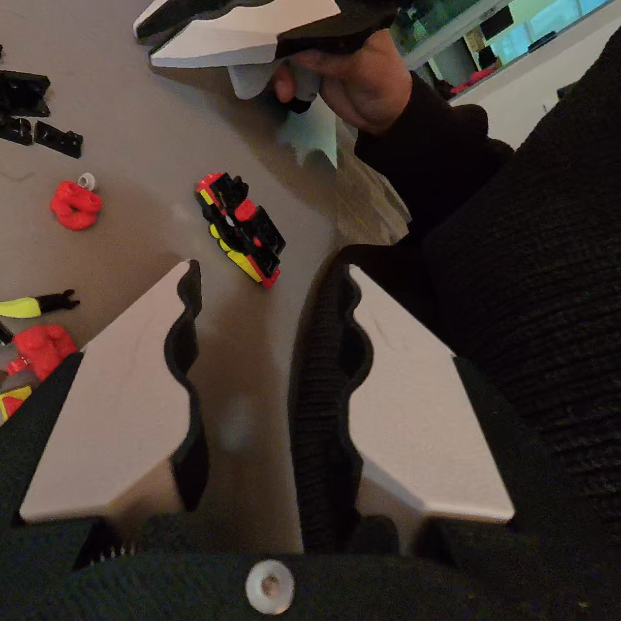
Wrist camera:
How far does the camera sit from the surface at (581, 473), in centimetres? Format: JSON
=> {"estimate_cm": 13.6}
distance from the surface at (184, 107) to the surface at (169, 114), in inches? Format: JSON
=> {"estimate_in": 0.6}
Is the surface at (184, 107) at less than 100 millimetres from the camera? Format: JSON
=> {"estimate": false}
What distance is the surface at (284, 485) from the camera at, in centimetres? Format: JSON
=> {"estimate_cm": 19.3}
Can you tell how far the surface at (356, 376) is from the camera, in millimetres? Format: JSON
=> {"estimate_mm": 100}
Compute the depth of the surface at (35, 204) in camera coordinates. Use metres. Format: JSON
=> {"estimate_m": 0.137}
